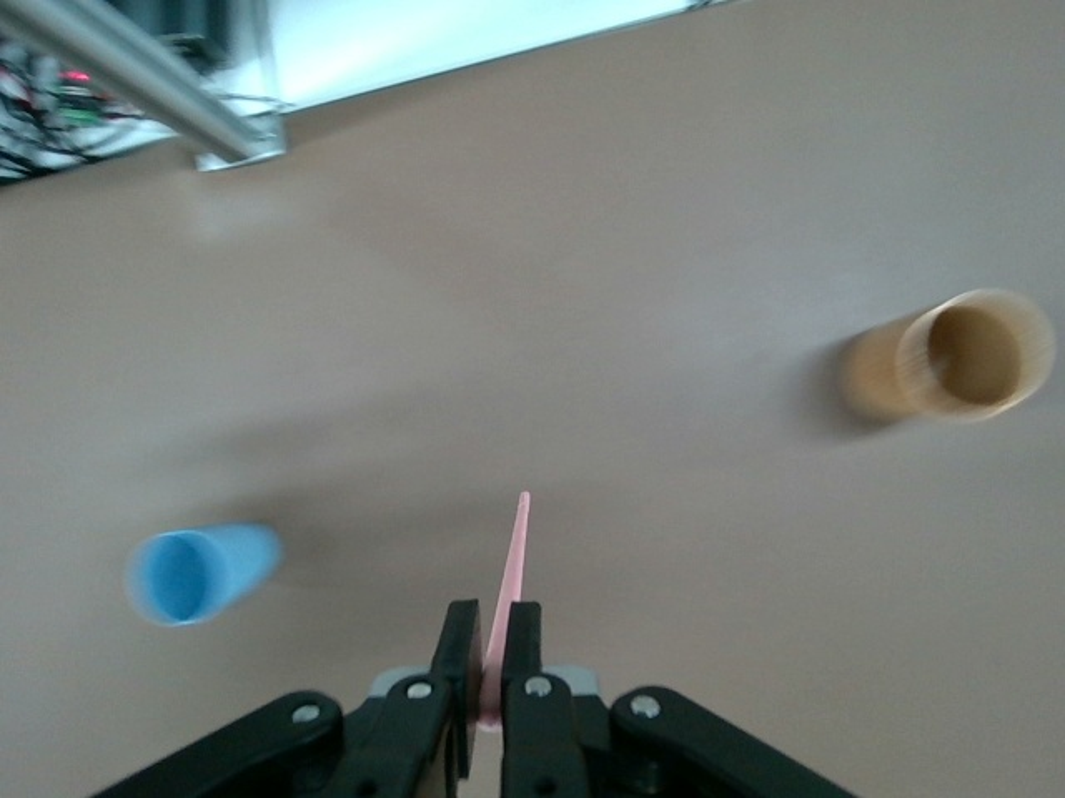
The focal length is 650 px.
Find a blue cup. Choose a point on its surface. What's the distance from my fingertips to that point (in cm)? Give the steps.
Where the fingertips would meet: pixel (494, 635), depth ~ 16.4 cm
Blue cup: pixel (187, 574), depth ~ 55.4 cm
Forward = object depth - fingertip depth = 55.4 - 16.4 = 39.0 cm
Right of the fingertips ~ -29.2 cm
Down from the fingertips ~ 9.0 cm
Straight-line distance = sqrt(forward**2 + right**2 + down**2) = sqrt(39.0**2 + (-29.2)**2 + 9.0**2) = 49.5 cm
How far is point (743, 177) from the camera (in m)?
0.55
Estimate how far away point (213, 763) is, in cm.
9.6
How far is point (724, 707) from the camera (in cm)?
54.9
